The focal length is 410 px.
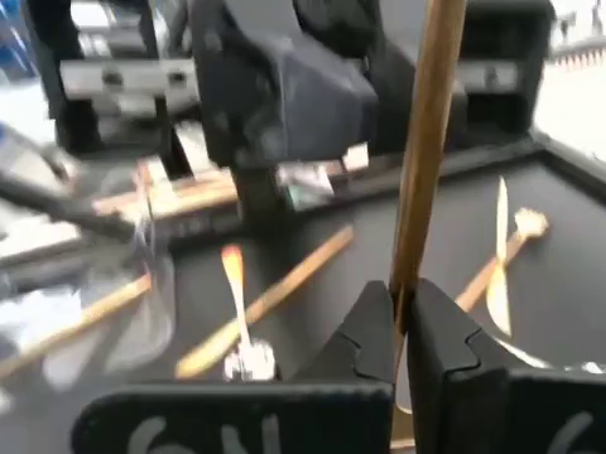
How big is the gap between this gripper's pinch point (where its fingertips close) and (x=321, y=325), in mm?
254

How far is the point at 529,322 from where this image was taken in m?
0.312

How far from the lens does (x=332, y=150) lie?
123 millimetres

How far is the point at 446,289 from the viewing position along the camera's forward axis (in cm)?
35.7

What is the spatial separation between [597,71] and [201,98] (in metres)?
3.576

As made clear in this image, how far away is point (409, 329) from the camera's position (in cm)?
8.5

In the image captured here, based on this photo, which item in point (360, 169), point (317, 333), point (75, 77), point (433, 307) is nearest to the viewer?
point (433, 307)

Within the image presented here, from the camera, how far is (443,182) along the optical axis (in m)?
0.497

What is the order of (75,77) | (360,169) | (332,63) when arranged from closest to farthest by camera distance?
(332,63), (75,77), (360,169)

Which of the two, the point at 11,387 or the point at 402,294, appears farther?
the point at 11,387

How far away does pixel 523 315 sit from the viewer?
0.318 m

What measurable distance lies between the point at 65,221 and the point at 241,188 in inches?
7.02

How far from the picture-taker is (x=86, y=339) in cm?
39.3

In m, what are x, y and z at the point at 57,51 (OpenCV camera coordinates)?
(-0.080, -0.058, 0.144)

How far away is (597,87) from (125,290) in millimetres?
3143

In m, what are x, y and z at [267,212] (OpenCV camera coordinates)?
(-0.040, -0.017, 0.484)

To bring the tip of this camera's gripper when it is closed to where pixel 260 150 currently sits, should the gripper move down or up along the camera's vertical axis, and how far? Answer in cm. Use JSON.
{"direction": "up", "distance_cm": 4.6}

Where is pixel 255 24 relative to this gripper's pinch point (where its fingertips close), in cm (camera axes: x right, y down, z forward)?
(-3.7, -8.2, 2.2)

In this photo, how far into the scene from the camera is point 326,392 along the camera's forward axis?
3.5 cm

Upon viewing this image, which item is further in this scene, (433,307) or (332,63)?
(332,63)

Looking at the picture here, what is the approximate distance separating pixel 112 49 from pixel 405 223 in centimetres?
12.3

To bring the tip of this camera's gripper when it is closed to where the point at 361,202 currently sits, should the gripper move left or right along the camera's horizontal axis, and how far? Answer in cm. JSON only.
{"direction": "right", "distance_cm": 4.9}

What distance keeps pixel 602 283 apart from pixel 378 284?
33.2cm

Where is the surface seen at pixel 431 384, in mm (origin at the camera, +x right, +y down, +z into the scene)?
(22, 27, 68)

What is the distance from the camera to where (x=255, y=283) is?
16.24 inches

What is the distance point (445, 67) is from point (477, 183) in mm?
454

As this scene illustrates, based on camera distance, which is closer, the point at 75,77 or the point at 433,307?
the point at 433,307
